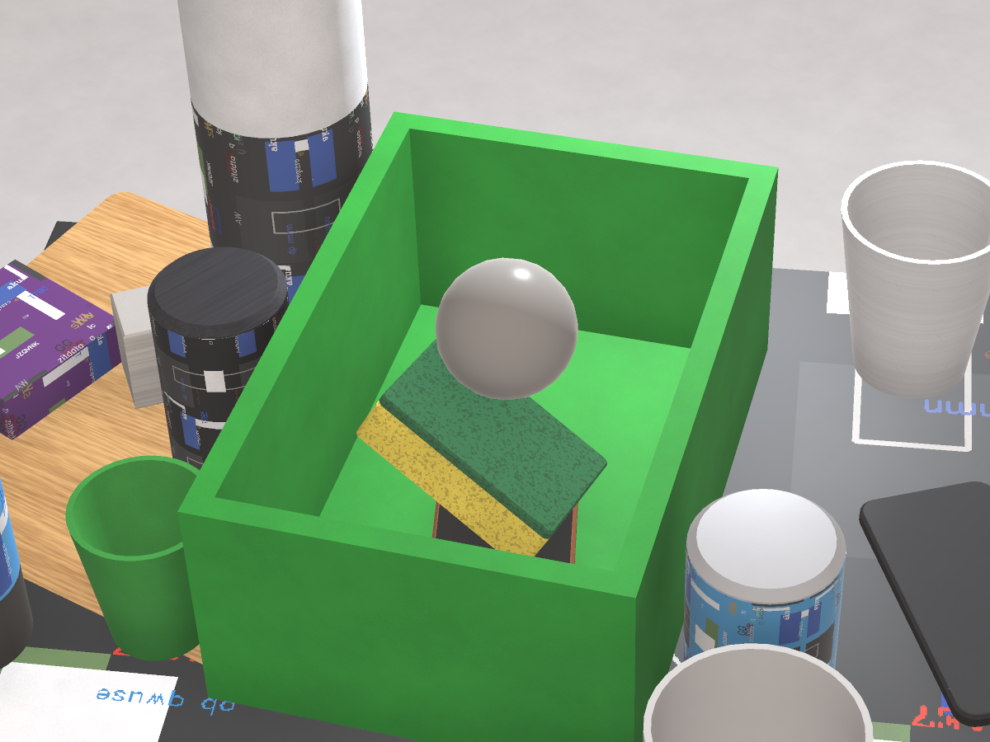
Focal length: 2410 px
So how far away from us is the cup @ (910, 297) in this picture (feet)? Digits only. 3.9
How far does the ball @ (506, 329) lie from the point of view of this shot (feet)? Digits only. 3.6
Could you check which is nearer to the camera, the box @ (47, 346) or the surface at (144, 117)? box @ (47, 346)
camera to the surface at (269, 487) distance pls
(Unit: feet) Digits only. 3.6
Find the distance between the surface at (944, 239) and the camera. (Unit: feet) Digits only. 4.1
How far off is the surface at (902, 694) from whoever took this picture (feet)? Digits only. 3.6
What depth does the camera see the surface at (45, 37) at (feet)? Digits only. 9.8
